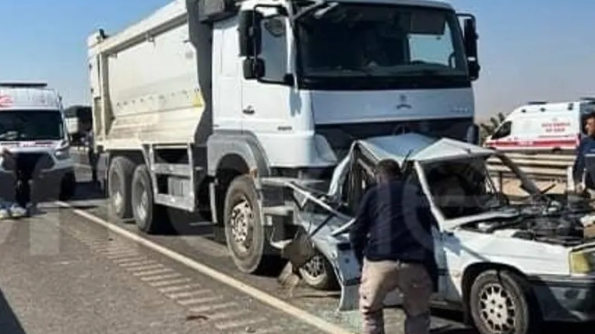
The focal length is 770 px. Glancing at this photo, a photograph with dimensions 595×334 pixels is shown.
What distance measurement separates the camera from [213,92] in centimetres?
963

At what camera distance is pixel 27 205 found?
55.0 ft

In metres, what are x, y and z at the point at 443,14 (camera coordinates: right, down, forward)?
(1.64, -1.71, 8.66)

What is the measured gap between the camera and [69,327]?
6.97m

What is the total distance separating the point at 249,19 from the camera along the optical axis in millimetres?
8092

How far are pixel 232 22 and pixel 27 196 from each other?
32.7 feet

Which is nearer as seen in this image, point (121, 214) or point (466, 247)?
point (466, 247)

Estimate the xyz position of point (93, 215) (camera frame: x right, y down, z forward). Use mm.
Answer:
(-3962, 938, 15197)

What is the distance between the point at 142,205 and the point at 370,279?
7.84 m

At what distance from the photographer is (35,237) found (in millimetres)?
12552

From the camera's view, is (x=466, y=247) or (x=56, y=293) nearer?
(x=466, y=247)

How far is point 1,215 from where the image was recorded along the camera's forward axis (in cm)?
1501

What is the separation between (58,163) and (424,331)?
550 inches

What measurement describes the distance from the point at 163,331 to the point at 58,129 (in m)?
12.5

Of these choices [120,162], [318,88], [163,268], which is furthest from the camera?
[120,162]

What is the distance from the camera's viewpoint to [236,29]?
8976 millimetres

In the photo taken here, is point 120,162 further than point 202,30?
Yes

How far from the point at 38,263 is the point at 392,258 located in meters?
6.38

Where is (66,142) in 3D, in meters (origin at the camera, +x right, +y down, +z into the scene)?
(-5.33, -0.57, 18.14)

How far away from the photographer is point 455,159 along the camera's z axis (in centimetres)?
704

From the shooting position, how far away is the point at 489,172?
24.0 feet

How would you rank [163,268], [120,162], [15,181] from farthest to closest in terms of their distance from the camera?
[15,181] > [120,162] > [163,268]

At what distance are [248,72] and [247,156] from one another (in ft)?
3.27
